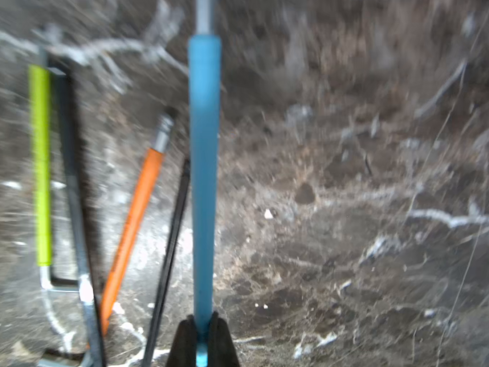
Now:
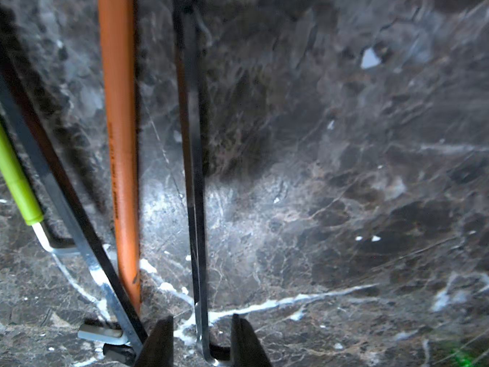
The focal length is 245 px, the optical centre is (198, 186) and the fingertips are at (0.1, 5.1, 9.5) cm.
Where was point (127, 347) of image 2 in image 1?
out of view
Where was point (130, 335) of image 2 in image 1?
[95, 361]
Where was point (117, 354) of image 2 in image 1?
out of view
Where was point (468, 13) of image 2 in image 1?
[307, 207]
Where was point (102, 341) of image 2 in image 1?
out of view
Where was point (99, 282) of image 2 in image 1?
[75, 316]
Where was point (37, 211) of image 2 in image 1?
[49, 256]
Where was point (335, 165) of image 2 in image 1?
[248, 261]
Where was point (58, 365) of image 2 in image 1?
out of view
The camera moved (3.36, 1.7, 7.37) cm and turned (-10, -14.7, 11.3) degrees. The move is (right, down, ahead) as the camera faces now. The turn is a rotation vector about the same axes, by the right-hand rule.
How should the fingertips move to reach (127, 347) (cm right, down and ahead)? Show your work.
Match in image 1: out of view, so can't triangulate
Depth: about 16.6 cm
Right of the camera: about -4.9 cm
Down from the camera: about 10.2 cm
From the fingertips = (right, down, depth) - fingertips = (-4.9, 10.2, 16.6) - (0.1, 5.1, 9.5) = (-5.0, 5.1, 7.1) cm
Would the fingertips close on that exact spot? no
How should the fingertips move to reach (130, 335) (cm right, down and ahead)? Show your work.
Match in image 1: (95, 361)
Lens distortion: small
Corrected for the turn = (95, 361) rotated by (10, 14.7, -11.3) degrees = (196, 305)
Disparity in x = 196 - 130 = 66 px
Pixels from centre = 196 - 198 = -2 px
Depth = (focal length * move right - pixels from centre * move ahead) / disparity = (245 * 3.36 - (-2) * 7.37) / 66 = (823.2 - (-14.74)) / 66 = 837.94 / 66 = 12.7 cm
Right of the camera: about -3.6 cm
Down from the camera: about 7.2 cm
From the fingertips = (right, down, depth) - fingertips = (-3.6, 7.2, 12.7) - (0.1, 5.1, 9.5) = (-3.7, 2.1, 3.2) cm
Would the fingertips close on that exact spot? no
